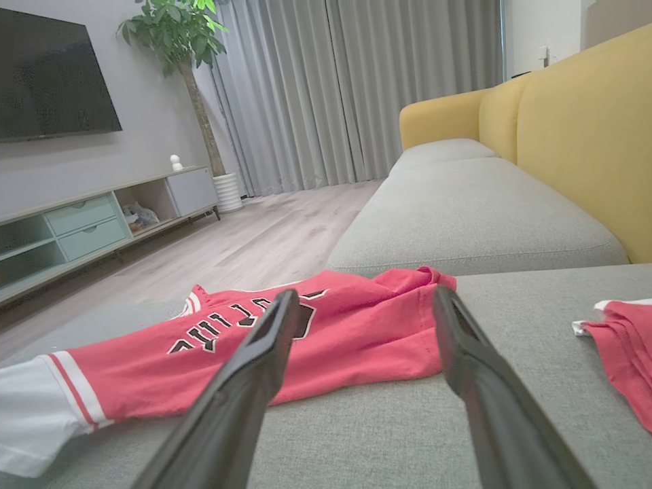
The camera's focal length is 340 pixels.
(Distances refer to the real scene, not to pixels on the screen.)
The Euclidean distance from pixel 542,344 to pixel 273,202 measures 3.39 m.
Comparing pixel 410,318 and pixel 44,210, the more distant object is pixel 44,210.
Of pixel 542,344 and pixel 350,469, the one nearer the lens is pixel 350,469.
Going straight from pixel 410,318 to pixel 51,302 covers 2.31 m.
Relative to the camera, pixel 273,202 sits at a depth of 3.53 m.
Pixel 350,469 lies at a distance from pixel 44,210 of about 2.27 m.
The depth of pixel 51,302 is 1.96 m.
